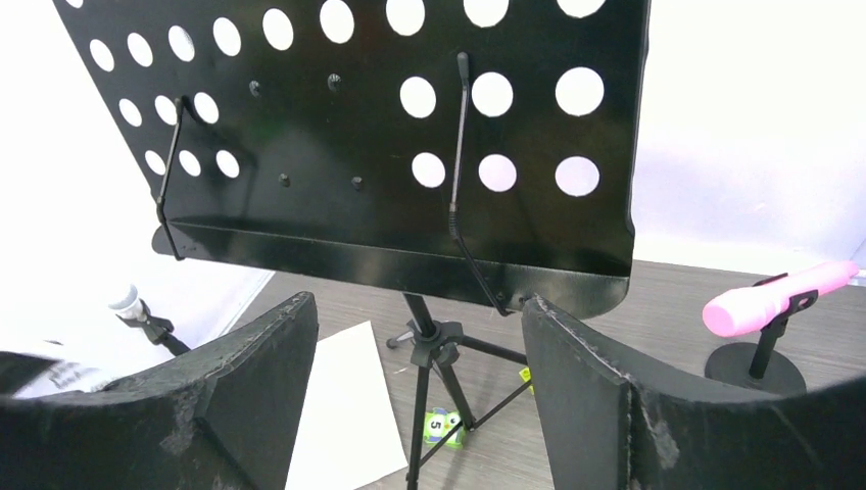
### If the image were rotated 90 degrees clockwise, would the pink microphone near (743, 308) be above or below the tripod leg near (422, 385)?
below

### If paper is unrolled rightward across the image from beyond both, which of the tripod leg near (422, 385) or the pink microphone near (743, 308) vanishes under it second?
the pink microphone

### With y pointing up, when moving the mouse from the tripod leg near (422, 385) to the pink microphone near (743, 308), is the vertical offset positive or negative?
positive

